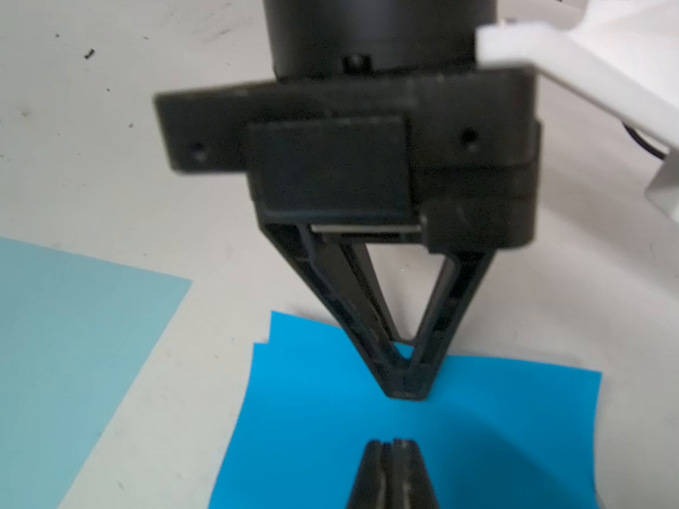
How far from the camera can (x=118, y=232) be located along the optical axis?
201 millimetres

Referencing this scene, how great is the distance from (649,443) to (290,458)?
0.410 feet

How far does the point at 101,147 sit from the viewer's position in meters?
0.240

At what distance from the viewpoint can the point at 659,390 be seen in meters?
0.142

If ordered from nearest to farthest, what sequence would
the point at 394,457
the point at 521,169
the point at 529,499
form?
the point at 521,169 → the point at 394,457 → the point at 529,499

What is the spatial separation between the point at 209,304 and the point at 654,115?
16.1cm

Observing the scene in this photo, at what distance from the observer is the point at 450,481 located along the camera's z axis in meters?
0.132

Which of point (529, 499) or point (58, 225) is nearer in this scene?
point (529, 499)

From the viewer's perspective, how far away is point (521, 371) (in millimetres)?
149

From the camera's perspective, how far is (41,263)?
19.2 centimetres

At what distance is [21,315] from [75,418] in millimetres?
54

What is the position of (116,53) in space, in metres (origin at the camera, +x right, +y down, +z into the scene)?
(-0.159, -0.136, 0.303)

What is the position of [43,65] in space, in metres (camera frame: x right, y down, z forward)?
(-0.201, -0.122, 0.295)

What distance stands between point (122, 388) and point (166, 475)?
3.6 cm

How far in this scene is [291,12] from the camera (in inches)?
3.25

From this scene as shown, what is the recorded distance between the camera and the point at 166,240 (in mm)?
197

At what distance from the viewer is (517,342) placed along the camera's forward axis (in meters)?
0.157

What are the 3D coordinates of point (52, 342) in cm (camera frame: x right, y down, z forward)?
(-10.9, 3.1, 16.9)

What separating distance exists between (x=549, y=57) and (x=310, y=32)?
0.156ft

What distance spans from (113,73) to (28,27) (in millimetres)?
108

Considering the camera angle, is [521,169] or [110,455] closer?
[521,169]

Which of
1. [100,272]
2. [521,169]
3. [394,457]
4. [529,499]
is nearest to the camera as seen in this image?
[521,169]
